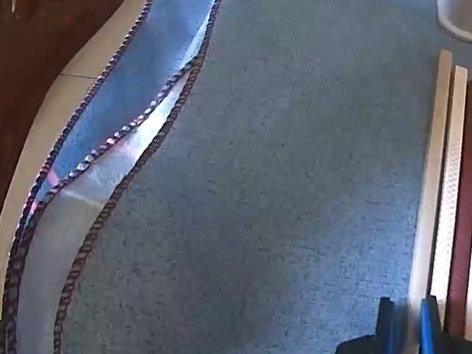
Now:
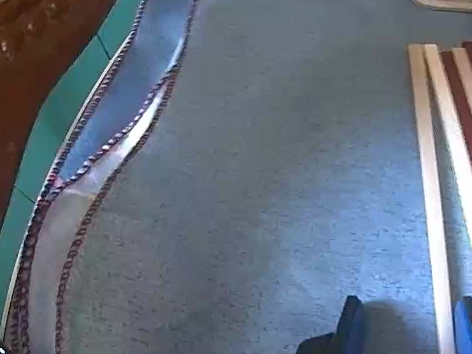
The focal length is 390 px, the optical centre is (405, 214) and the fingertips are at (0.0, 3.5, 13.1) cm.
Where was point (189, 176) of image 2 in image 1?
[210, 194]
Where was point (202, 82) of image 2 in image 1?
[225, 82]
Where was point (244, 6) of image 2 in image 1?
[274, 1]
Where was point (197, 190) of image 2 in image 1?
[216, 211]
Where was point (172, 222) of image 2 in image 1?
[190, 250]
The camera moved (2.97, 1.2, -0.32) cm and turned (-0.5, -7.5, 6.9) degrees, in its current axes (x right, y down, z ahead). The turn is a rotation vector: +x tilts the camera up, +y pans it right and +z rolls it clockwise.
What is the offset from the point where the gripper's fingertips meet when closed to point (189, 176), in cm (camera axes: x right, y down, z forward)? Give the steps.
In image 1: (210, 194)
Lens distortion: too large to triangulate
Estimated depth ≈ 12.3 cm
Right of the camera ≈ -7.7 cm
Down from the camera ≈ -1.4 cm
Offset = (right, down, depth) - fingertips = (-7.7, -1.4, 12.3) - (0.0, 3.5, 13.1) = (-7.7, -4.9, -0.8) cm
Is that point where the fingertips would close? no
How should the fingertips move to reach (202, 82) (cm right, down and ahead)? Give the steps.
In image 1: (225, 82)
Lens distortion: too large to triangulate
Estimated depth ≈ 14.1 cm
Right of the camera ≈ -8.5 cm
Down from the camera ≈ -5.6 cm
Offset = (right, down, depth) - fingertips = (-8.5, -5.6, 14.1) - (0.0, 3.5, 13.1) = (-8.5, -9.1, 1.0) cm
Is that point where the fingertips would close? no
